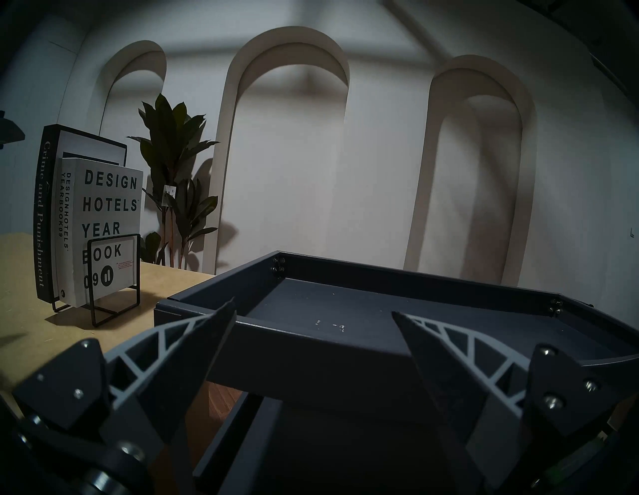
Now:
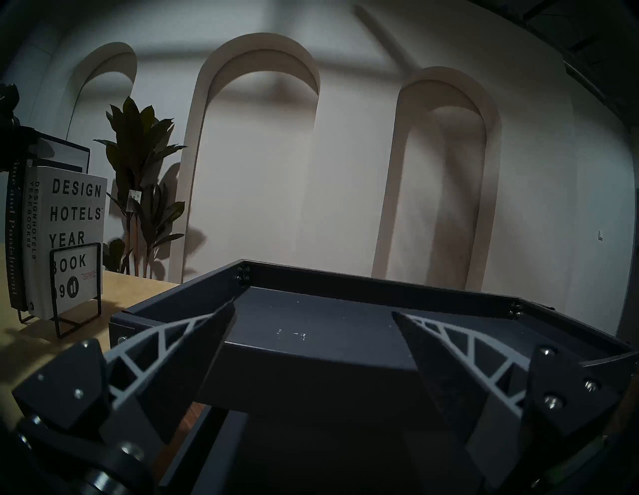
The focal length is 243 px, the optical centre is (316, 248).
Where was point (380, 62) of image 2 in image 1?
[411, 51]
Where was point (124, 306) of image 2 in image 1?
[163, 295]
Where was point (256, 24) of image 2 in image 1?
[284, 17]
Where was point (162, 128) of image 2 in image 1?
[194, 124]
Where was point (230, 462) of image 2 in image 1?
[262, 452]
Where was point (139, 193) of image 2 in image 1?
[174, 188]
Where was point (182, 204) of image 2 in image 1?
[215, 198]
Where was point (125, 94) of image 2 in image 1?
[156, 92]
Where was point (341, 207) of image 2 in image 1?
[372, 200]
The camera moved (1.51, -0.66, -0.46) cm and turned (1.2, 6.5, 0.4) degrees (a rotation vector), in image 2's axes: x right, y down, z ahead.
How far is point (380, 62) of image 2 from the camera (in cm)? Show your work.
Same point in image 1: (411, 51)
Lens distortion: too large to triangulate
Depth by eye: about 141.5 cm
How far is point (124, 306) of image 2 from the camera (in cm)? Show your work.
Same point in image 1: (163, 295)
Lens distortion: too large to triangulate
Depth by eye: about 46.2 cm
